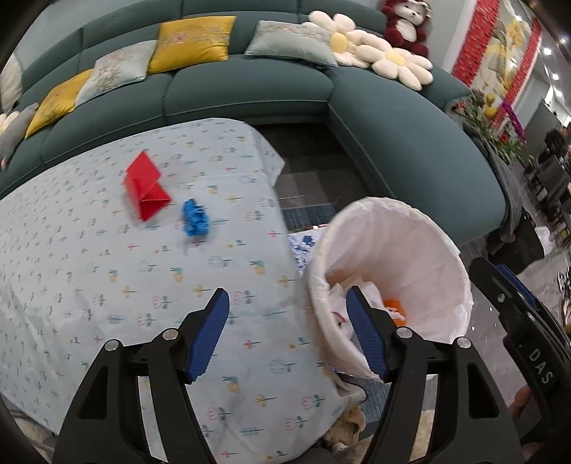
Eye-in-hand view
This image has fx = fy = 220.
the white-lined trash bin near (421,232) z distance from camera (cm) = 31
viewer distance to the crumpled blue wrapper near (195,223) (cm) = 25
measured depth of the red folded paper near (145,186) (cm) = 24
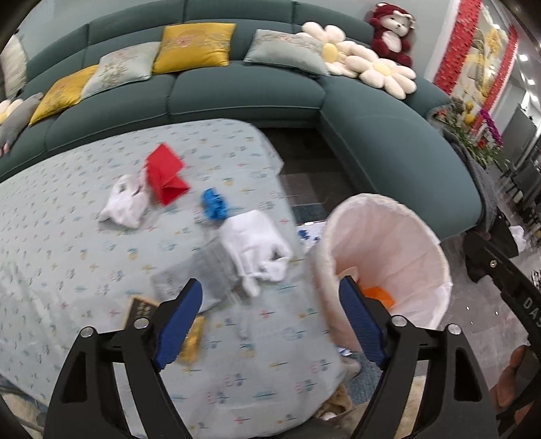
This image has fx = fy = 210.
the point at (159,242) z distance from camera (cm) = 26
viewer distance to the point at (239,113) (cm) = 82
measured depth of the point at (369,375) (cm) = 53
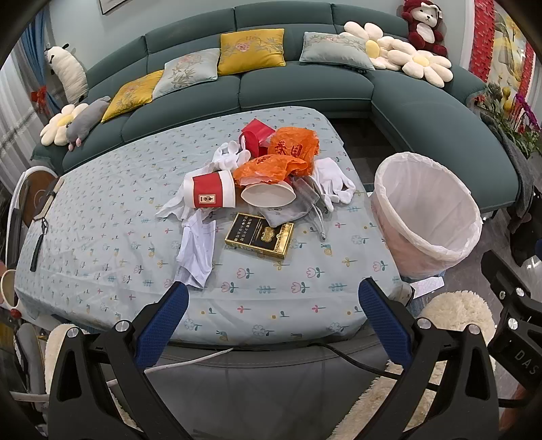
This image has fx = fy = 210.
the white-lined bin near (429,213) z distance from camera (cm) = 42
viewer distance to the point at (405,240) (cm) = 27
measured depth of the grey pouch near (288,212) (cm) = 33
